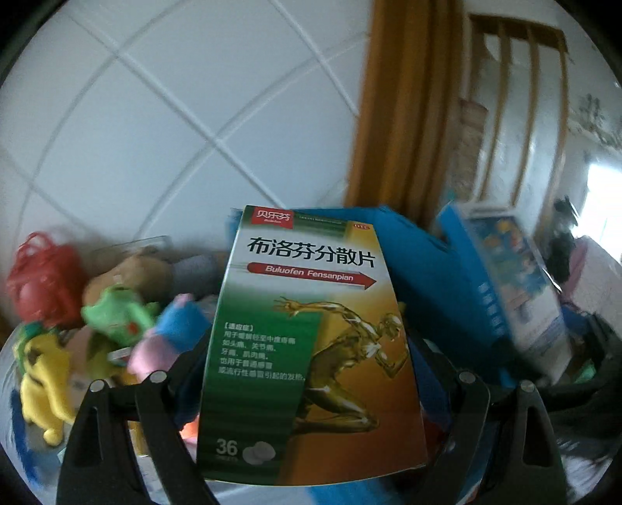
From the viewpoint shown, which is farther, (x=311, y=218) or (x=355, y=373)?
(x=311, y=218)

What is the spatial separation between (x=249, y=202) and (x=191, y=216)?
0.184m

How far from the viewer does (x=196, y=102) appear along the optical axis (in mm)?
462

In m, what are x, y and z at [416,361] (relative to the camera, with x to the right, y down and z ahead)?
(0.043, 0.040, 0.084)

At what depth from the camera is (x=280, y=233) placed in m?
0.124

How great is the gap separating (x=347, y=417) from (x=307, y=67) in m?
0.795

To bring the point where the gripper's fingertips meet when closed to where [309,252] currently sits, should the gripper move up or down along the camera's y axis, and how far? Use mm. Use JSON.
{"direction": "up", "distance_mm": 40}

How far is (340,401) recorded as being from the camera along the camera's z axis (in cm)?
7.3

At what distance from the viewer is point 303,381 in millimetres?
76

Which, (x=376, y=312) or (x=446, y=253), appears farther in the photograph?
(x=446, y=253)

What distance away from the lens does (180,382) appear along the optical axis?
6.5 centimetres

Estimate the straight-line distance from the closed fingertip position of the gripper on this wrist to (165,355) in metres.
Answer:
0.330

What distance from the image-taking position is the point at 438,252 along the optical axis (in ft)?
1.515

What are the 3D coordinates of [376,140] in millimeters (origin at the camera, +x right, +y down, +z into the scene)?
(211, -391, 673)

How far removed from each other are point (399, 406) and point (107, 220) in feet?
2.444

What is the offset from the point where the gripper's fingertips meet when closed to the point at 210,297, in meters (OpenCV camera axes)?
(-0.267, 0.059, 0.468)

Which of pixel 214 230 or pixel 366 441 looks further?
pixel 214 230

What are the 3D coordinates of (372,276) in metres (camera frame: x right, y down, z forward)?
(0.031, 0.007, 0.115)

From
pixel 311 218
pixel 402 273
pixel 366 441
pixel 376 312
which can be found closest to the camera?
pixel 366 441

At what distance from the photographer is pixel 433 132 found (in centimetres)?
72.0

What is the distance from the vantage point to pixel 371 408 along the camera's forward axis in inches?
2.82

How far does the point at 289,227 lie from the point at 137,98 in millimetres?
623

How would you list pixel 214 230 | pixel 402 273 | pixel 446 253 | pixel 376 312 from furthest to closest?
pixel 214 230 → pixel 402 273 → pixel 446 253 → pixel 376 312

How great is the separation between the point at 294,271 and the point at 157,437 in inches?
3.39

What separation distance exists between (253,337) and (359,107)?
0.784 meters

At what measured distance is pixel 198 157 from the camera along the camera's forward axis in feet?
1.803

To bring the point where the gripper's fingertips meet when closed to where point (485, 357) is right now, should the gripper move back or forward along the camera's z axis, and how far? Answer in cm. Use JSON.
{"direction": "forward", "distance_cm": 21.6}
